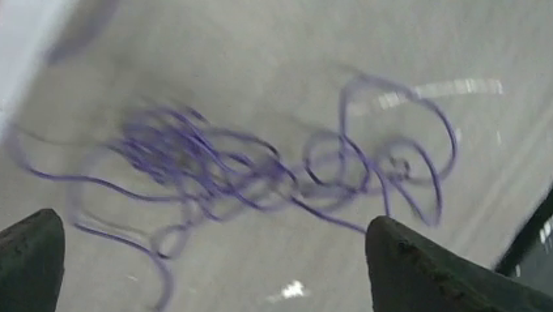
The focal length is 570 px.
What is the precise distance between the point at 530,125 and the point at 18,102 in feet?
0.806

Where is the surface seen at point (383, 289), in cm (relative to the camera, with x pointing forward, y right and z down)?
(13.4, 2.5, 3.1)

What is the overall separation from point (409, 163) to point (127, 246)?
0.142 metres

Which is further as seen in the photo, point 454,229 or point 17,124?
point 454,229

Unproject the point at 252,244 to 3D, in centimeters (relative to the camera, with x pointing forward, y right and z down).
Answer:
(27.6, -1.2, 4.3)

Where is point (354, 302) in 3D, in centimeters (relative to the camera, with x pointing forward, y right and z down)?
(30.6, 4.1, 7.8)

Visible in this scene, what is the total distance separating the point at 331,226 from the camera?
28.5 centimetres

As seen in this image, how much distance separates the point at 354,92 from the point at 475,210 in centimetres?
10.0

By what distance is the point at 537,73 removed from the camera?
0.951 ft

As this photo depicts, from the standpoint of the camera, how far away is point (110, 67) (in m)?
0.228

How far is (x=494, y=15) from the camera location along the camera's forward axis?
27.2cm

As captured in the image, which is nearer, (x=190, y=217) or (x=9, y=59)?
(x=9, y=59)

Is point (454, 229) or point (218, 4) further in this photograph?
point (454, 229)

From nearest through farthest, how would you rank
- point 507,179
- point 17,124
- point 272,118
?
point 17,124 → point 272,118 → point 507,179

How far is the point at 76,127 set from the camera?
23.2cm

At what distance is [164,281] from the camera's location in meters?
0.269

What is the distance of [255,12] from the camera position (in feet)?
0.780

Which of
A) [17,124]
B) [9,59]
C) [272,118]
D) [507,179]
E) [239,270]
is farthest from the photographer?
[507,179]

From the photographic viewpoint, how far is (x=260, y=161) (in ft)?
0.860

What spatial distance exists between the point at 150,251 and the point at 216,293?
1.63 inches

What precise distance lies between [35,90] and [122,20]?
0.149 feet

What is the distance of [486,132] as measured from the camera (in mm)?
293

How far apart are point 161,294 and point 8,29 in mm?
148
